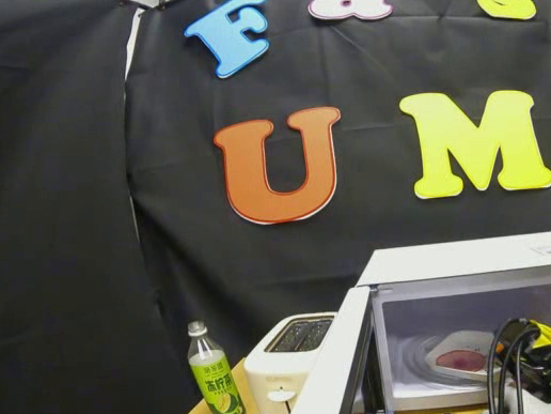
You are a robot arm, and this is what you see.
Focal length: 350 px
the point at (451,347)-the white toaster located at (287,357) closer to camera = The white toaster located at (287,357)
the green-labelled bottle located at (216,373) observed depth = 44.9cm
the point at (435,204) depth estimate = 70.4cm
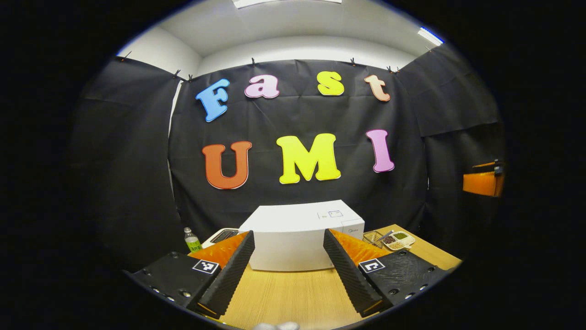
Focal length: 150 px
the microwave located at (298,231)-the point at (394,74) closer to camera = The microwave located at (298,231)
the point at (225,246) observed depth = 10.3cm
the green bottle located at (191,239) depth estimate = 40.8cm
